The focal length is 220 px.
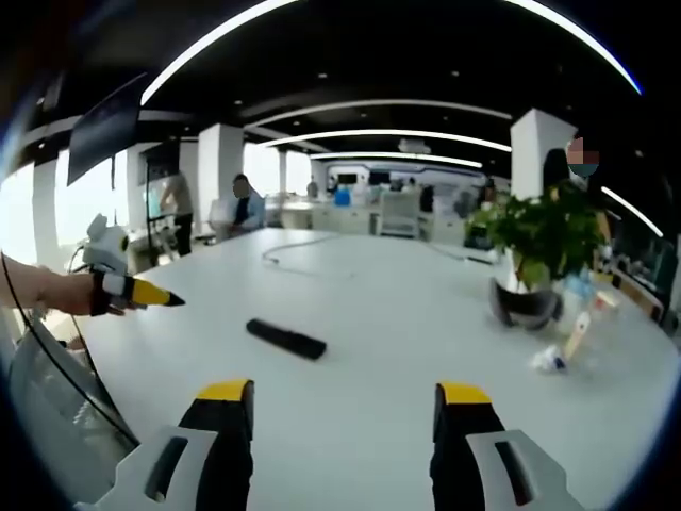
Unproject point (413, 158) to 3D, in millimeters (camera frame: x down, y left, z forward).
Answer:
(-2774, -1688, 4685)

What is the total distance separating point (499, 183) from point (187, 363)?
595.4cm

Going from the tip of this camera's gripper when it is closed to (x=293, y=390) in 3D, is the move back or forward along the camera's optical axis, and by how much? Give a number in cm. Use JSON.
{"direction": "forward", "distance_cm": 12.4}

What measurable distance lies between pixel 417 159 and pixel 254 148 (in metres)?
3.748

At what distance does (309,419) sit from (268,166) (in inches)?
208.76

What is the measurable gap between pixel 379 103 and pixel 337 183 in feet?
7.205

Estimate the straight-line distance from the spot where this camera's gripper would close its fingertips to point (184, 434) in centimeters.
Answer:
10.4

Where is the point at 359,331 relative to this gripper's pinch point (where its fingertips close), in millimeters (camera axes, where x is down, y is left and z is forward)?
(44, -17, 250)

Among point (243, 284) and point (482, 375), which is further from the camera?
point (243, 284)

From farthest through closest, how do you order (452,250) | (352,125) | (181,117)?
(352,125) > (181,117) > (452,250)

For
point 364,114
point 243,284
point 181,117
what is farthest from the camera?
point 364,114

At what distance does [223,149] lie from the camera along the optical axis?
113.35 inches

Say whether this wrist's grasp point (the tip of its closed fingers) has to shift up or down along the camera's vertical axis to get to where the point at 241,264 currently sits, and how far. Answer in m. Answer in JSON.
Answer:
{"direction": "up", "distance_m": 0.086}

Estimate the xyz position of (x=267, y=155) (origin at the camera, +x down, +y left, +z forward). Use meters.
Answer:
(-2.682, 1.709, 4.403)

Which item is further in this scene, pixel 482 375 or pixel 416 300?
pixel 416 300

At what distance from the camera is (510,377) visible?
24.1 centimetres

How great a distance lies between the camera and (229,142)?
293.4 cm

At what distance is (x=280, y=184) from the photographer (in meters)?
4.837

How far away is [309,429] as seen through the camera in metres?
0.198

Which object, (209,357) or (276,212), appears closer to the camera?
(209,357)

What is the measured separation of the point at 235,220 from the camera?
7.324 ft

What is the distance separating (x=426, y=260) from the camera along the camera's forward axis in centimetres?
77.1

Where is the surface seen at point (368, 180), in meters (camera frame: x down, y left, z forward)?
(-2.158, -0.597, 4.853)

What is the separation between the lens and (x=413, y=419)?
0.207m

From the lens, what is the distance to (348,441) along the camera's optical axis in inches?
7.31

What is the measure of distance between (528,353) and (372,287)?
1.267 feet

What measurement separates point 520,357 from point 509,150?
5.046 m
